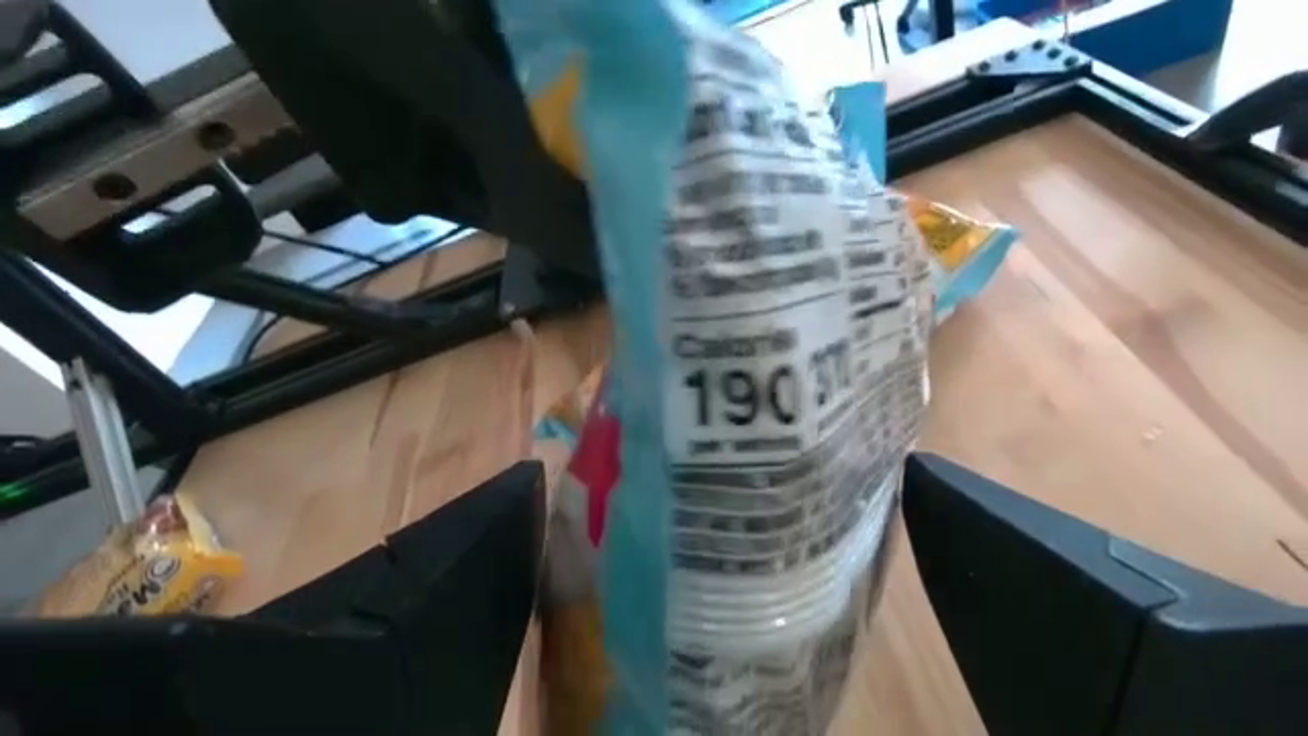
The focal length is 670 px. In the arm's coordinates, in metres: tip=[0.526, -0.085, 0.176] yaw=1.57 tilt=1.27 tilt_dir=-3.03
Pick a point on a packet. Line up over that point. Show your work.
Packet: pixel (767, 369)
Where the gripper would land: (731, 480)
Gap right in the image: about 0.013 m
Gap up in the image: about -0.024 m (as if seen from straight overhead; perspective puts the point's pixel above the landing spot)
Image right, in the arm's axes = (cos(yaw), sin(yaw)) = (cos(1.57), sin(1.57)) = (0.001, 1.000)
Image up, in the arm's axes = (-sin(yaw), cos(yaw)) = (-1.000, 0.001)
Move = gap right * image right + gap up * image up = 0.013 * (0.001, 1.000) + (-0.024) * (-1.000, 0.001) = (0.024, 0.013) m
Target = tip + move = (0.526, -0.085) + (0.024, 0.013) = (0.550, -0.072) m
Length of the move = sqrt(0.024^2 + 0.013^2) = 0.027 m
Lined up before the move (within 0.02 m)? 0.027 >= 0.02, so no
